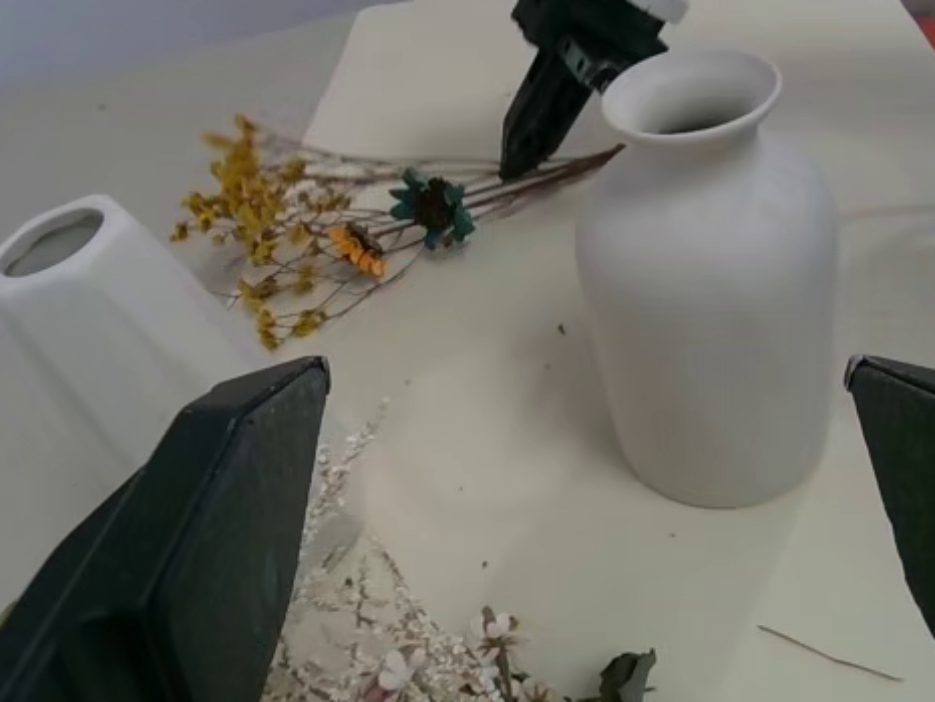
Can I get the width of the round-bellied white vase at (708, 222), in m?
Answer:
around 0.073m
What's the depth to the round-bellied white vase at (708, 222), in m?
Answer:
around 0.207m
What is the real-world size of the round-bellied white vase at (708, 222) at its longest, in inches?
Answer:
around 5.7in
